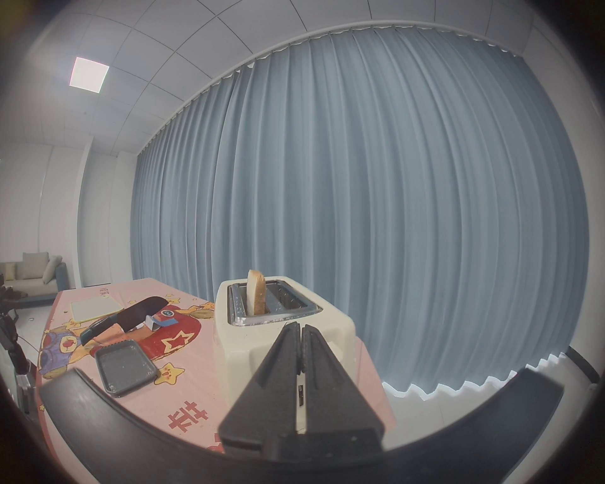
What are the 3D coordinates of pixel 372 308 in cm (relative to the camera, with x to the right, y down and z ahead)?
(37.8, 36.4, 81.1)

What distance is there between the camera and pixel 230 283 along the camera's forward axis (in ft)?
0.874

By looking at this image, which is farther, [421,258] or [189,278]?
[189,278]

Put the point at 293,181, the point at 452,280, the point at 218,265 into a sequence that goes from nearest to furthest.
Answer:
the point at 452,280
the point at 293,181
the point at 218,265

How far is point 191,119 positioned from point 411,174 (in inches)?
91.00

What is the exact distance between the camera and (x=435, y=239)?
2.184ft

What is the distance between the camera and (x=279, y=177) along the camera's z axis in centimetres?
96.6

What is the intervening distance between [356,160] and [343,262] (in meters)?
0.554

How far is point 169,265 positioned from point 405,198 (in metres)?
2.287

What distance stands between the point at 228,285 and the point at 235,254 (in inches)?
36.82

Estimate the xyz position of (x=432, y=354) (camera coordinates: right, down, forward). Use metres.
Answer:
(0.752, 0.653, 0.670)

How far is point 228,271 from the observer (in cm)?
119.3

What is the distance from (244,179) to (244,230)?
0.367 m

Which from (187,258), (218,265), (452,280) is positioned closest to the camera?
(452,280)

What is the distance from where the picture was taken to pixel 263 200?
1024mm

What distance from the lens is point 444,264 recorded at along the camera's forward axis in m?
0.651

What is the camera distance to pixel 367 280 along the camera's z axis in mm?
826

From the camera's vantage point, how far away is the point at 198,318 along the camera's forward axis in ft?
1.343

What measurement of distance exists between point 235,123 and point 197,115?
2.815ft

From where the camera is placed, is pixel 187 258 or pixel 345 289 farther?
pixel 187 258

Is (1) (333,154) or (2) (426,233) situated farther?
(1) (333,154)

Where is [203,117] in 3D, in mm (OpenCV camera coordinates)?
(-1067, -1336, 1327)

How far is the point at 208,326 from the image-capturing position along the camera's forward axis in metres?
0.376
